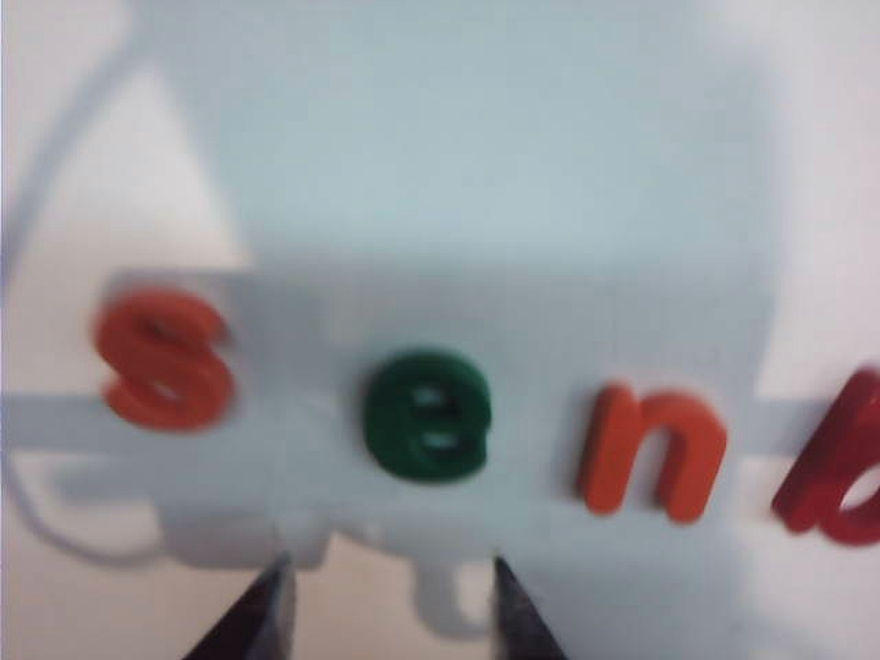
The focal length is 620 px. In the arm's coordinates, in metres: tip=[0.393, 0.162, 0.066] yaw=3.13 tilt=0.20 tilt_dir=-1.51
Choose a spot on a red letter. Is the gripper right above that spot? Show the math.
Red letter: at (154, 337)
Spot straight below the gripper: (405, 478)
Offset right in the picture: about -0.039 m
Offset up in the picture: about 0.031 m
Picture right, in the arm's axes = (cos(yaw), sin(yaw)) = (cos(3.13), sin(3.13)) = (-1.000, 0.012)
Picture up, in the arm's axes = (-sin(yaw), cos(yaw)) = (-0.012, -1.000)
Move = offset right * picture right + offset up * picture up = -0.039 * (-1.000, 0.012) + 0.031 * (-0.012, -1.000) = (0.039, -0.031) m
Goal = tip + move = (0.393, 0.162) + (0.039, -0.031) = (0.432, 0.131) m
Distance to move = sqrt(0.039^2 + (-0.031)^2) = 0.050 m
Lined up (within 0.02 m)? 0.050 >= 0.02, so no
